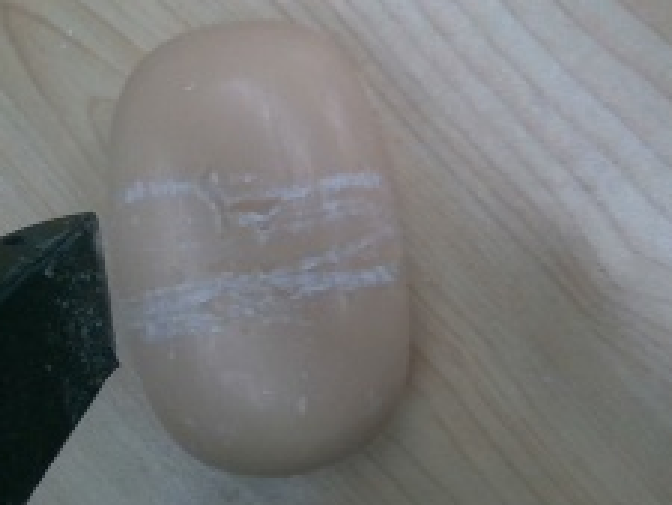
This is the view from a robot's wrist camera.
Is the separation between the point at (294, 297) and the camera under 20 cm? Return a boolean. True
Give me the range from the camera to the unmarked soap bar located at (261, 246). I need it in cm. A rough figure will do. 12
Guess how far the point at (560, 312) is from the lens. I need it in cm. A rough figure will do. 14
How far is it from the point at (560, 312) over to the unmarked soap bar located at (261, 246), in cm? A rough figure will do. 7
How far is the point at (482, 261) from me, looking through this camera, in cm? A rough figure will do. 14
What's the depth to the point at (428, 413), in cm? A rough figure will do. 14
